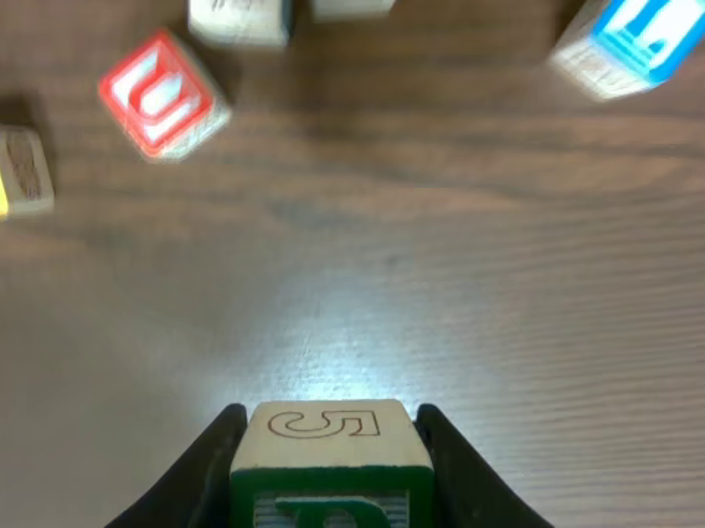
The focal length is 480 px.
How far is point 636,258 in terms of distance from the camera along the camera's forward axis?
205mm

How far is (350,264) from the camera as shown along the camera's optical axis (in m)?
0.201

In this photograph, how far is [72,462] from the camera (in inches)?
8.52

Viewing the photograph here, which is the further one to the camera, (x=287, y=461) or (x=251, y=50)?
(x=251, y=50)

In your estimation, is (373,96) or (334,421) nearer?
(334,421)

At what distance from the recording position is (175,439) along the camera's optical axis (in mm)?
215

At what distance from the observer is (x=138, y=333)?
8.03 inches

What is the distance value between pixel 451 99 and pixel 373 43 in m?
0.037

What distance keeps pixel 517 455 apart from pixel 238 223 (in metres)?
0.164

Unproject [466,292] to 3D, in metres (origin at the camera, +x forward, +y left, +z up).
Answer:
(0.205, -0.048, -0.012)

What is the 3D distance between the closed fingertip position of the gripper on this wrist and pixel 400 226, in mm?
117

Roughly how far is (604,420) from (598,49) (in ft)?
0.514

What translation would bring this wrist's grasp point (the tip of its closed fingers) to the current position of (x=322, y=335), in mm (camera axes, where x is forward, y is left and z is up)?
(112, 7, 3)

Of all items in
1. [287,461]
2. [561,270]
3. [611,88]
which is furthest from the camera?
[561,270]

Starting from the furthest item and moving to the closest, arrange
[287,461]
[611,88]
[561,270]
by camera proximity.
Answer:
[561,270] → [611,88] → [287,461]

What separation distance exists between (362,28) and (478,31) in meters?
0.044

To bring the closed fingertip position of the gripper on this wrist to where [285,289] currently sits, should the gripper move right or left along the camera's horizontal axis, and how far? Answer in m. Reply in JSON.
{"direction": "left", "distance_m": 0.022}

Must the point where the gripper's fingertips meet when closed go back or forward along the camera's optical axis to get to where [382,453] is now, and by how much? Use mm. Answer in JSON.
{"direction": "back", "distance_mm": 21}

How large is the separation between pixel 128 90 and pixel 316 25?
74 mm

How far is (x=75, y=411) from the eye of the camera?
0.692ft

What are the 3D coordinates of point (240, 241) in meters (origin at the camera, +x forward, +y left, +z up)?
(0.197, 0.047, 0.009)

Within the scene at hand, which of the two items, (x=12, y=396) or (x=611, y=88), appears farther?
(x=12, y=396)

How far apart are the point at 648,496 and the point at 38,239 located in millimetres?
298

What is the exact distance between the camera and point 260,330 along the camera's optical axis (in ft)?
0.674

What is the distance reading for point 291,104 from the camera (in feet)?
0.611

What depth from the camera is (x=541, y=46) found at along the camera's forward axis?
0.185 meters

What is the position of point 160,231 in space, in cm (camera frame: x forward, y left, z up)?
(19.5, 8.0, 1.4)
